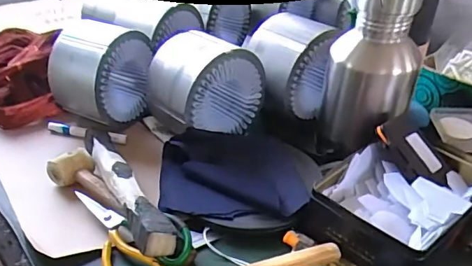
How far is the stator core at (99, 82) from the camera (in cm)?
75.2
